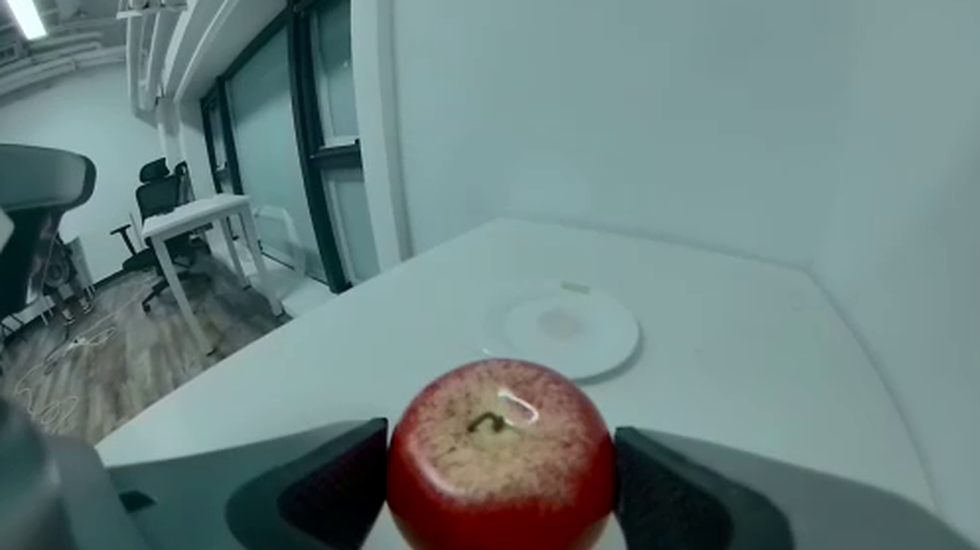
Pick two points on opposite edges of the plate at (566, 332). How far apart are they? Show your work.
Actual span: about 15.1 cm
Opposite edges: (490, 307), (636, 347)
Span in pixels = sqrt((636 - 490)^2 + (347 - 307)^2) = 151 px
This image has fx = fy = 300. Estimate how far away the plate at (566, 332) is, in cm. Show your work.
Distance from the camera = focal length * actual span / span in pixels = 300 * 15.1 / 151 = 30.0 cm
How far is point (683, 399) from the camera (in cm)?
20.2
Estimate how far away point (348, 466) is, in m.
0.064
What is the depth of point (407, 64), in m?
0.626
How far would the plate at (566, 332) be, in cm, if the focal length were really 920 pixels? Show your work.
Distance from the camera = focal length * actual span / span in pixels = 920 * 15.1 / 151 = 92.0 cm
